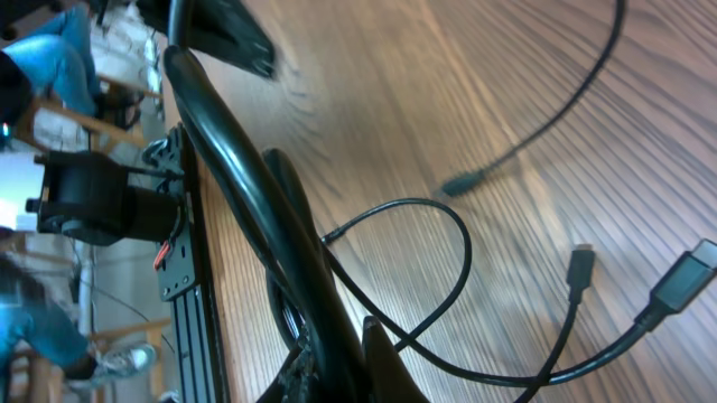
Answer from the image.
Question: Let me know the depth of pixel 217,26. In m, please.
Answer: 0.130 m

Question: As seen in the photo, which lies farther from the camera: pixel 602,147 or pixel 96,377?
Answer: pixel 96,377

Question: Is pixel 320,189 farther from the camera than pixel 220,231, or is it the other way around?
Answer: pixel 220,231

